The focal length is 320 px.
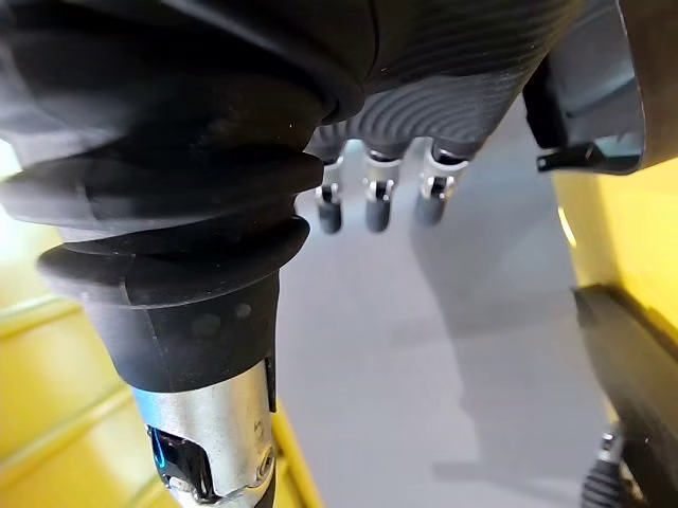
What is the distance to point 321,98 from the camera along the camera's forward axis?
67 millimetres

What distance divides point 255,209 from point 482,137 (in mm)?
91

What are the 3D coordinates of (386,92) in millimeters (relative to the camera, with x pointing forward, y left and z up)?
(88, -16, 48)

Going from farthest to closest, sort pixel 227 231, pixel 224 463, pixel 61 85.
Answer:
pixel 224 463 > pixel 227 231 > pixel 61 85

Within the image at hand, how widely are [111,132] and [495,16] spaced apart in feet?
0.255

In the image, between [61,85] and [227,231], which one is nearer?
[61,85]

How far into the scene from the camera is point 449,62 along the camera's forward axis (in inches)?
3.06

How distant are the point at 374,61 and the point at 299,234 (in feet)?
0.135

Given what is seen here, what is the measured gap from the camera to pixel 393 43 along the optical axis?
0.068 metres

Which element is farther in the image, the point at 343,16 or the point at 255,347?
the point at 255,347

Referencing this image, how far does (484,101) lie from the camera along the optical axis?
0.299 feet

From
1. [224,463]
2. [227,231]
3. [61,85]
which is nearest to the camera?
[61,85]

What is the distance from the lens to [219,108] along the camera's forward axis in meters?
0.051

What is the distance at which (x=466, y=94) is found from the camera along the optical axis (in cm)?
8.9

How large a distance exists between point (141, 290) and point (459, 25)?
84 mm

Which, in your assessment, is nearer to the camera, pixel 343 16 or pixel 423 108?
pixel 343 16

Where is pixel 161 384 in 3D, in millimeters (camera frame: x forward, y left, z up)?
(76, 40, -28)

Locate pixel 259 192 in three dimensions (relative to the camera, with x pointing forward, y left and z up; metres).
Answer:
(0.060, 0.013, 0.014)

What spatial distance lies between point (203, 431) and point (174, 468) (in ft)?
0.042

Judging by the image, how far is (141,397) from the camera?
0.258 feet

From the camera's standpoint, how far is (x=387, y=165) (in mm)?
156

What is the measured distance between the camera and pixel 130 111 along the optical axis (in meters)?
0.047

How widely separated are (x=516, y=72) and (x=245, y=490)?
0.452ft
